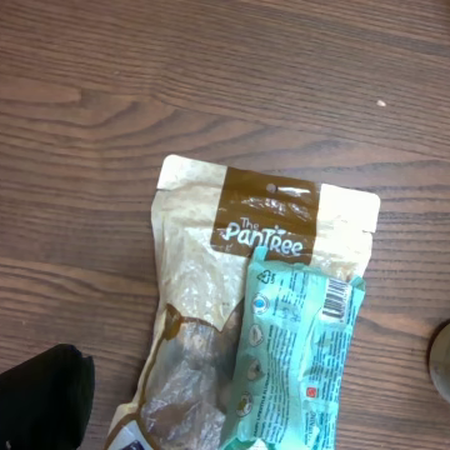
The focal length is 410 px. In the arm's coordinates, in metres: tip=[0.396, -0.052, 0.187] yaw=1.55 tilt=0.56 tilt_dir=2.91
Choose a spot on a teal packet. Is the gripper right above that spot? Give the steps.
Teal packet: pixel (294, 355)
Spot straight below the gripper: (248, 304)
Error right in the image ≈ 0.027 m
Error up in the image ≈ -0.028 m
Image right, in the arm's axes = (cos(yaw), sin(yaw)) = (cos(1.55), sin(1.55)) = (0.021, 1.000)
Image up, in the arm's axes = (-sin(yaw), cos(yaw)) = (-1.000, 0.021)
Move = error right * image right + error up * image up = 0.027 * (0.021, 1.000) + (-0.028) * (-1.000, 0.021) = (0.029, 0.026) m
Goal = tip + move = (0.396, -0.052) + (0.029, 0.026) = (0.425, -0.026) m
Length of the move = sqrt(0.029^2 + 0.026^2) = 0.039 m
Lined up (within 0.02 m)? 0.039 >= 0.02, so no
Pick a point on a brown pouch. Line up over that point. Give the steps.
Brown pouch: pixel (255, 231)
Spot straight below the gripper: (248, 304)
Error right in the image ≈ 0.005 m
Error up in the image ≈ 0.046 m
Image right, in the arm's axes = (cos(yaw), sin(yaw)) = (cos(1.55), sin(1.55)) = (0.021, 1.000)
Image up, in the arm's axes = (-sin(yaw), cos(yaw)) = (-1.000, 0.021)
Move = error right * image right + error up * image up = 0.005 * (0.021, 1.000) + 0.046 * (-1.000, 0.021) = (-0.046, 0.006) m
Goal = tip + move = (0.396, -0.052) + (-0.046, 0.006) = (0.350, -0.046) m
Length of the move = sqrt((-0.046)^2 + 0.006^2) = 0.046 m
Lined up already (within 0.02 m)? 0.046 >= 0.02, so no
